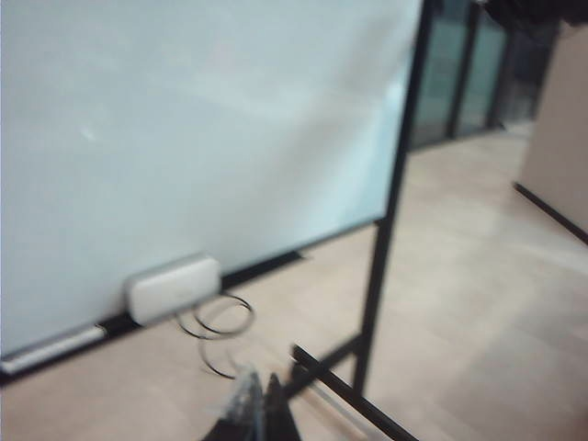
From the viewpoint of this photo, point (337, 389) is 124.8 cm away.
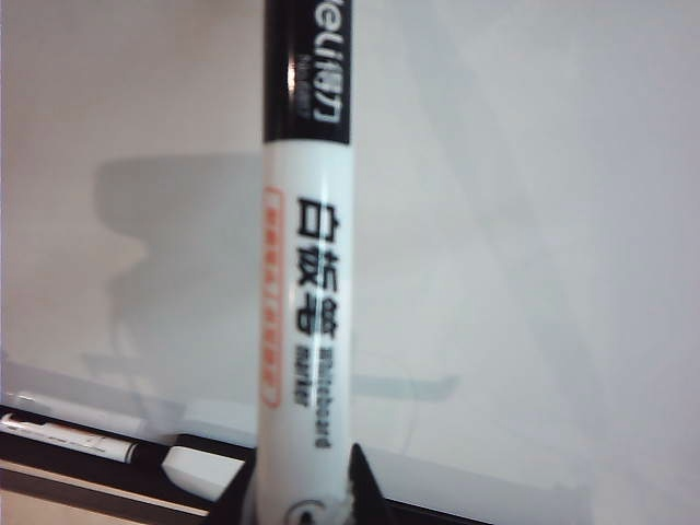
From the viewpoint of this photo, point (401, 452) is 31.9 cm away.
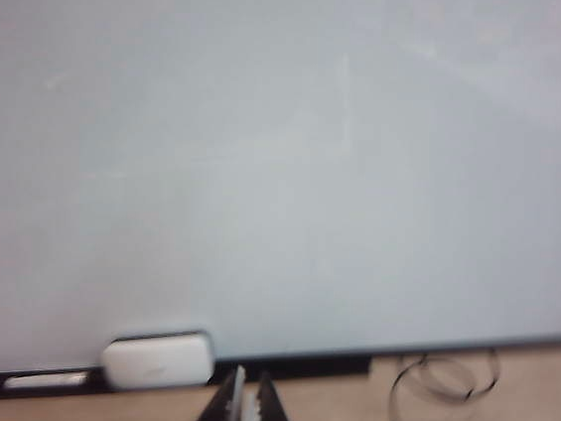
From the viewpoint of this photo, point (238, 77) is 43.0 cm away.
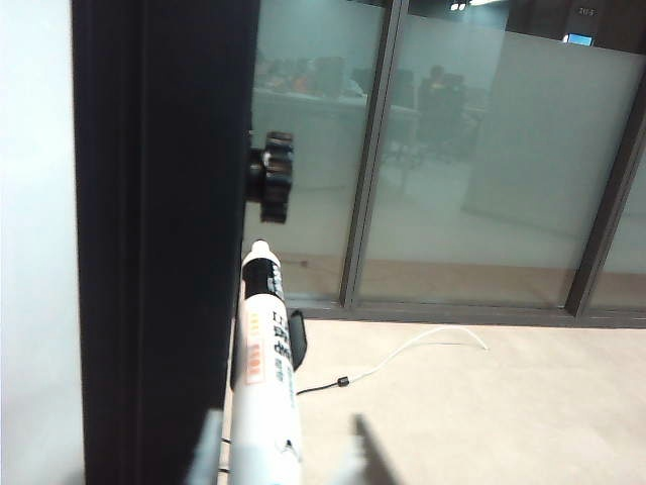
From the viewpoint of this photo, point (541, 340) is 189.6 cm away.
